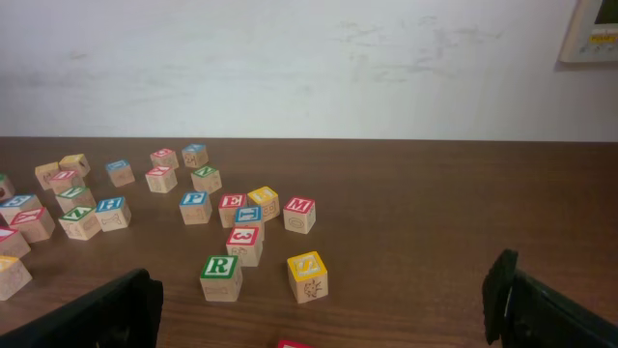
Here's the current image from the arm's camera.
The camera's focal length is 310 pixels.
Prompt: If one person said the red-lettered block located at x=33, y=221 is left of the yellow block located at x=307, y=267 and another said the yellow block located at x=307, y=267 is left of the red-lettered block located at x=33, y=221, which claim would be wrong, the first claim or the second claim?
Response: the second claim

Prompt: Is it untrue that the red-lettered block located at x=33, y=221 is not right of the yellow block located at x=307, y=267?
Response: no

